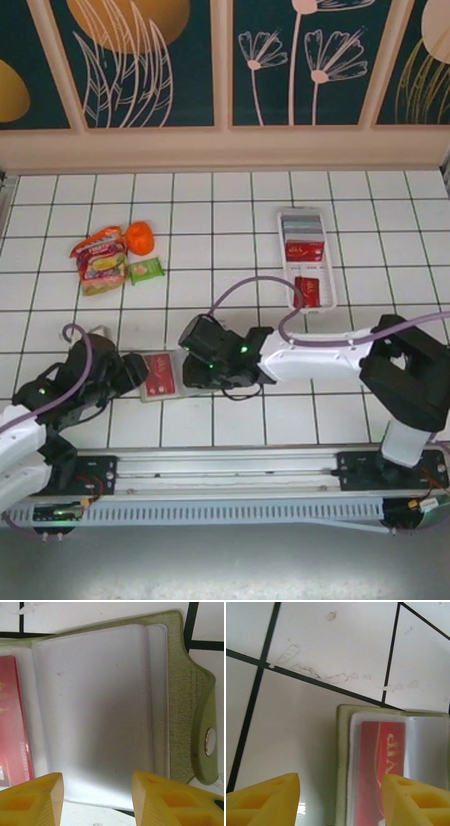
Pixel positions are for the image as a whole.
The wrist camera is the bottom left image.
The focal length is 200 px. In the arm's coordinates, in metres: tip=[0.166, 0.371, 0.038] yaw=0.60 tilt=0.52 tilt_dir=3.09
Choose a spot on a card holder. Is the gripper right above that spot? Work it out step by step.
Card holder: pixel (179, 689)
Where the gripper would land: (108, 769)
Error right in the picture: about 0.034 m
Error up in the picture: about 0.044 m
Picture right, in the arm's axes = (cos(yaw), sin(yaw)) = (cos(0.60), sin(0.60)) = (0.825, 0.565)
Picture up, in the arm's axes = (-sin(yaw), cos(yaw)) = (-0.565, 0.825)
Move = error right * picture right + error up * picture up = 0.034 * (0.825, 0.565) + 0.044 * (-0.565, 0.825) = (0.003, 0.056) m
Goal = tip + move = (0.166, 0.371) + (0.003, 0.056) = (0.169, 0.427) m
Length of the move = sqrt(0.003^2 + 0.056^2) = 0.056 m
Lined up (within 0.02 m)? 0.056 >= 0.02, so no
